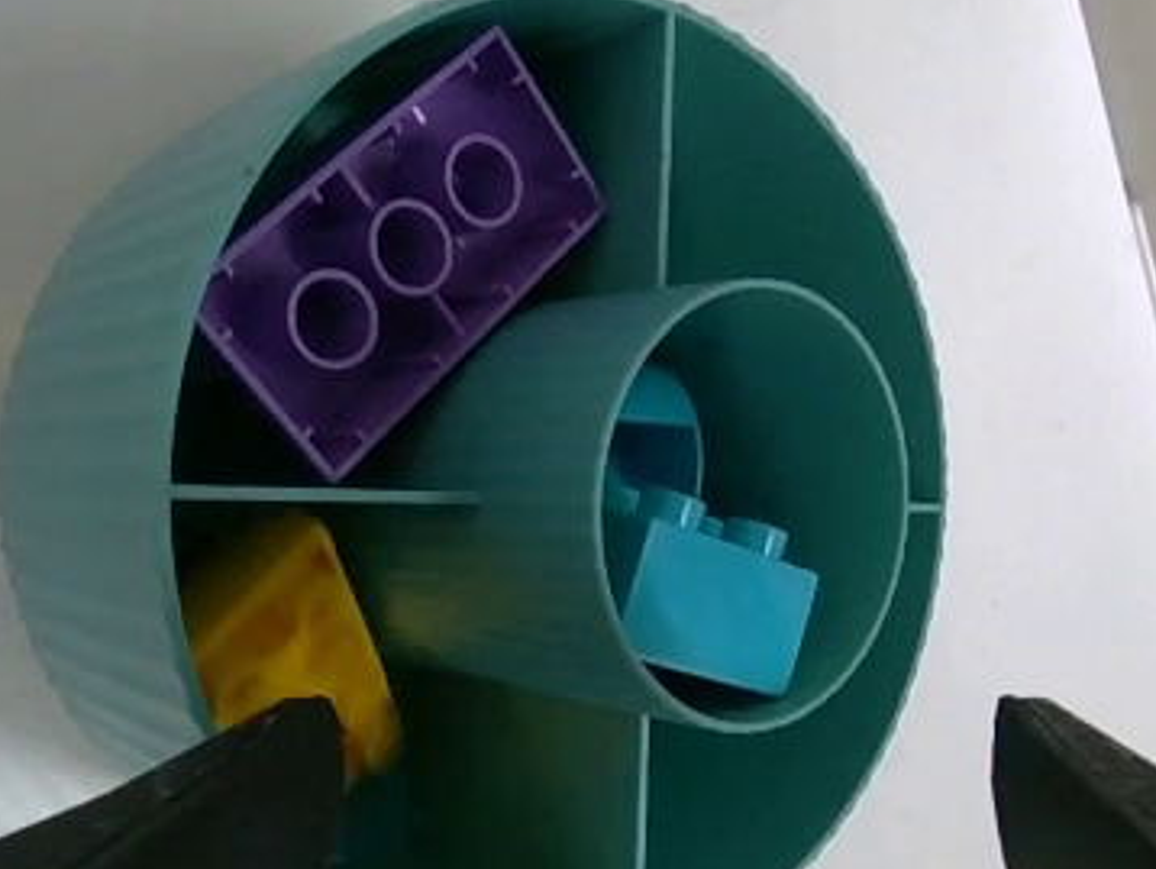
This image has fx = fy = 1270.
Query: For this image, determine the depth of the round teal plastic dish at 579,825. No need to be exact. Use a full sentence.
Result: The round teal plastic dish at 579,825 has a depth from the camera of 205 millimetres.
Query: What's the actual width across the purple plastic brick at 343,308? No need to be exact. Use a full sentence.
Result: The breadth of the purple plastic brick at 343,308 is about 31 millimetres.
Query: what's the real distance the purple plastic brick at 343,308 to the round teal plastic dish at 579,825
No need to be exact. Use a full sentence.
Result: The segment joining the purple plastic brick at 343,308 and the round teal plastic dish at 579,825 has a length of 88 millimetres.
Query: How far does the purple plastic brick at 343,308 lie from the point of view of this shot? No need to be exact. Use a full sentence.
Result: Measured from the camera, the purple plastic brick at 343,308 is 172 millimetres away.
